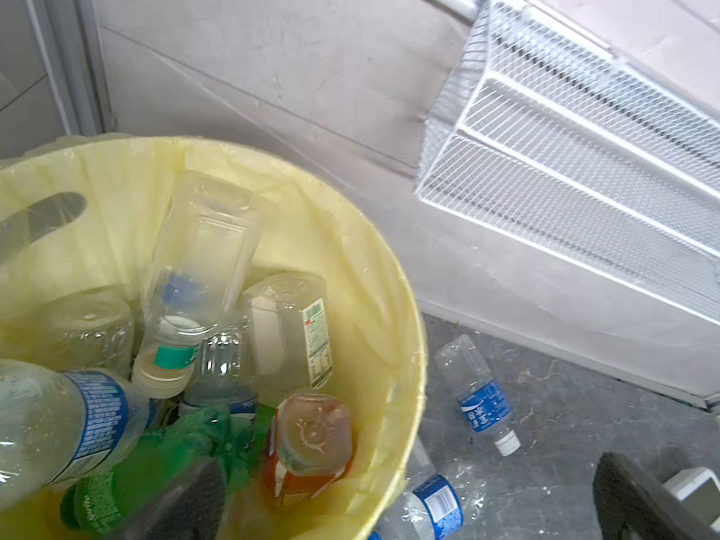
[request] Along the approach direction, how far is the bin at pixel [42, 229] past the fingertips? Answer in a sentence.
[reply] In the gripper's forward direction, the gap from the tips to the bin measures 16.2 cm.
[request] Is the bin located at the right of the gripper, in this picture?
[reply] No
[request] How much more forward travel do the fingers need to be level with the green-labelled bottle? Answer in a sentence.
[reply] Along where the gripper points, the separation between its tips and the green-labelled bottle is 13.6 cm.
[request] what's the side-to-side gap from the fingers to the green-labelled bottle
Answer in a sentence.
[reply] The side-to-side move that centers the gripper on the green-labelled bottle is 13.7 cm left.
